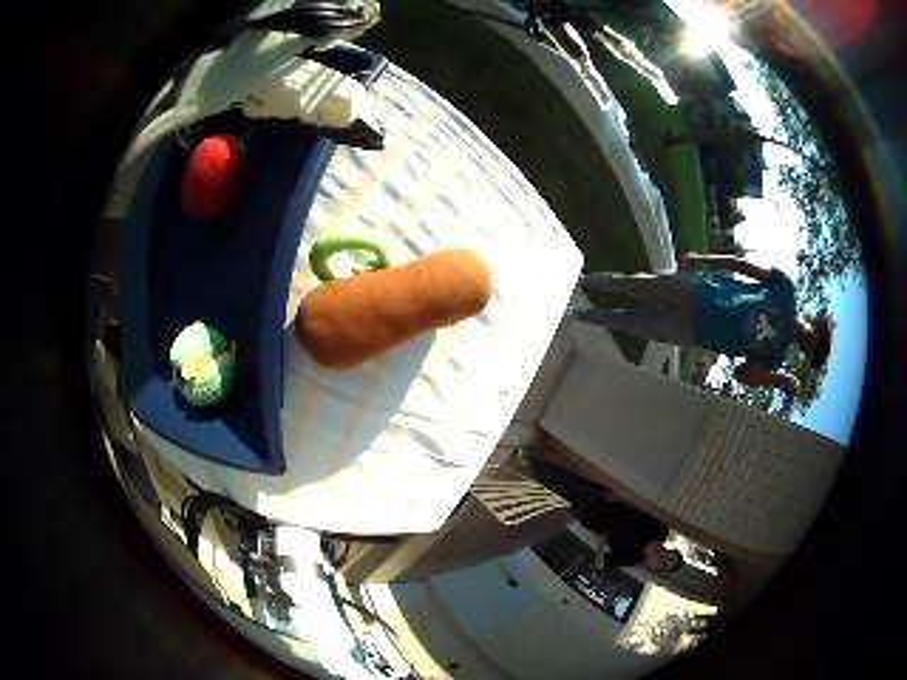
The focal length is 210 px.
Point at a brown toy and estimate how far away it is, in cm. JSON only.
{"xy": [355, 318], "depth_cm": 15.5}
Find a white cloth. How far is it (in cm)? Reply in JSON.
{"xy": [389, 437], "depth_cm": 26.7}
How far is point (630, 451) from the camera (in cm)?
103.5
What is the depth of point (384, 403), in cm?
25.6
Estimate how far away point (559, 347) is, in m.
1.634
